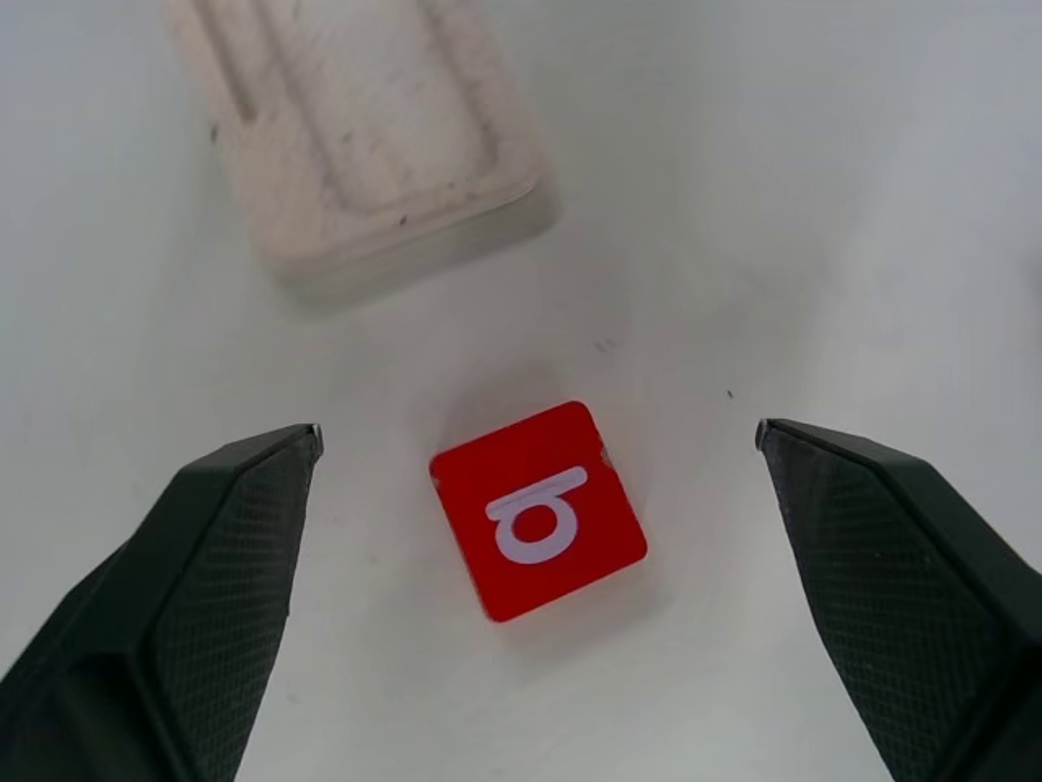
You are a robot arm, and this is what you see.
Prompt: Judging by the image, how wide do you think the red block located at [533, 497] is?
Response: Looks like 3.0 cm.

